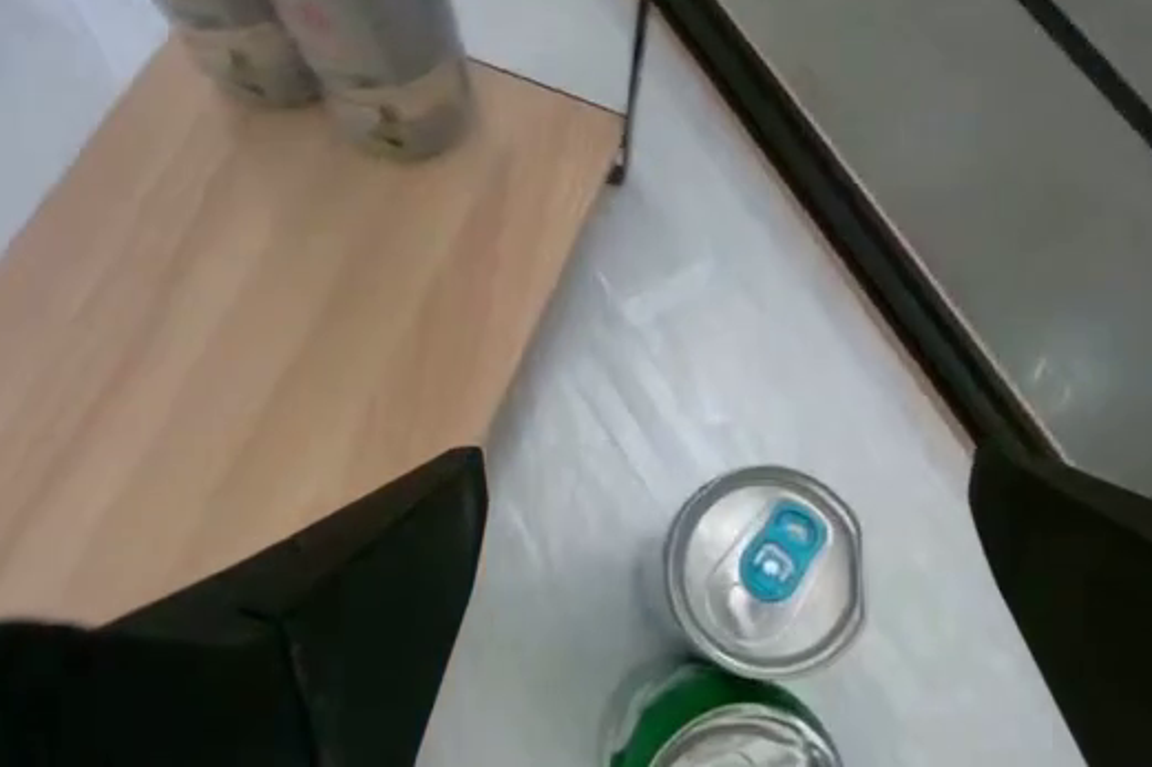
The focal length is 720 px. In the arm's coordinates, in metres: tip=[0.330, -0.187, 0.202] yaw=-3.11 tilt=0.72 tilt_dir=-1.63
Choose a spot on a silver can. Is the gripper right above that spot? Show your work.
Silver can: at (763, 575)
Where the gripper would land: (675, 553)
Gap right in the picture ≈ 0.021 m
Gap up in the picture ≈ -0.007 m
Picture right, in the arm's axes = (cos(yaw), sin(yaw)) = (cos(-3.11), sin(-3.11)) = (-1.000, -0.032)
Picture up, in the arm's axes = (-sin(yaw), cos(yaw)) = (0.032, -1.000)
Move = gap right × picture right + gap up × picture up = 0.021 × (-1.000, -0.032) + (-0.007) × (0.032, -1.000) = (-0.021, 0.006) m
Goal = tip + move = (0.330, -0.187) + (-0.021, 0.006) = (0.309, -0.181) m
Distance to move = √((-0.021)² + 0.006²) = 0.022 m
Lined up (within 0.02 m)? 0.022 ≥ 0.02, so no
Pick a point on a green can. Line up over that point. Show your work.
Green can: at (775, 732)
Where the gripper would land: (675, 553)
Gap right in the picture ≈ 0.025 m
Gap up in the picture ≈ -0.043 m
Picture right, in the arm's axes = (cos(yaw), sin(yaw)) = (cos(-3.11), sin(-3.11)) = (-1.000, -0.032)
Picture up, in the arm's axes = (-sin(yaw), cos(yaw)) = (0.032, -1.000)
Move = gap right × picture right + gap up × picture up = 0.025 × (-1.000, -0.032) + (-0.043) × (0.032, -1.000) = (-0.026, 0.042) m
Goal = tip + move = (0.330, -0.187) + (-0.026, 0.042) = (0.304, -0.145) m
Distance to move = √((-0.026)² + 0.042²) = 0.049 m
Already lined up (within 0.02 m)? 0.049 ≥ 0.02, so no
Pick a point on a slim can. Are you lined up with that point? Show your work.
Slim can: at (370, 23)
Where the gripper would land: (675, 553)
Gap right in the picture ≈ -0.095 m
Gap up in the picture ≈ 0.156 m
Picture right, in the arm's axes = (cos(yaw), sin(yaw)) = (cos(-3.11), sin(-3.11)) = (-1.000, -0.032)
Picture up, in the arm's axes = (-sin(yaw), cos(yaw)) = (0.032, -1.000)
Move = gap right × picture right + gap up × picture up = -0.095 × (-1.000, -0.032) + 0.156 × (0.032, -1.000) = (0.100, -0.153) m
Goal = tip + move = (0.330, -0.187) + (0.100, -0.153) = (0.430, -0.340) m
Distance to move = √(0.100² + (-0.153)²) = 0.183 m
Lined up (within 0.02 m)? 0.183 ≥ 0.02, so no
